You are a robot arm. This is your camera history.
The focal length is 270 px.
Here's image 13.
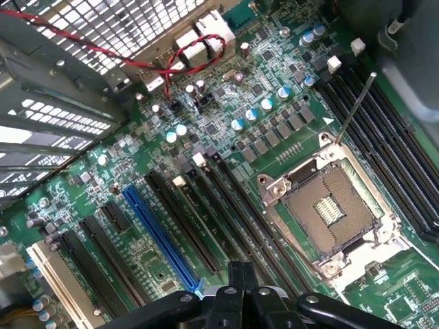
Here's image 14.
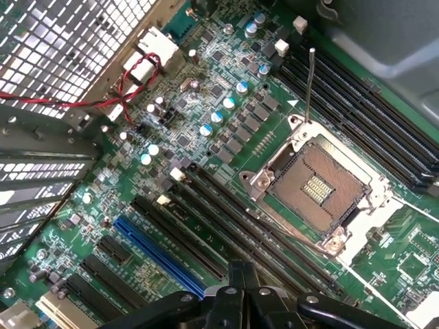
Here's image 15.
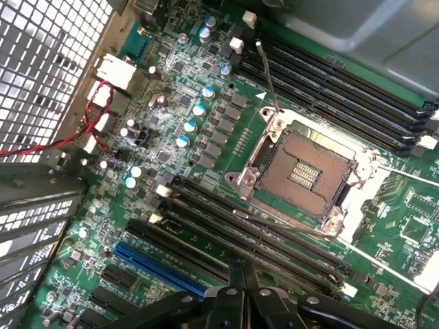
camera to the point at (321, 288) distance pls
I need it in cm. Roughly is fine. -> 20
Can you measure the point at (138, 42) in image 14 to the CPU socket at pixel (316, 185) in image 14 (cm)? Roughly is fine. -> 16
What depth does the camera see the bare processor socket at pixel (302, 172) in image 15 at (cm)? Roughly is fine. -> 20
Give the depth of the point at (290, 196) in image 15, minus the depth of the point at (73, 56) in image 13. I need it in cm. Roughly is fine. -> 6
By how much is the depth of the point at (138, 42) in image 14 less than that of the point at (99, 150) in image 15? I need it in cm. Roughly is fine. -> 3
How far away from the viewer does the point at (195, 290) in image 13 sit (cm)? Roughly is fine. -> 19
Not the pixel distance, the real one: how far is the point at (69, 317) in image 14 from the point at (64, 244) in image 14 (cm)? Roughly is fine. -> 5
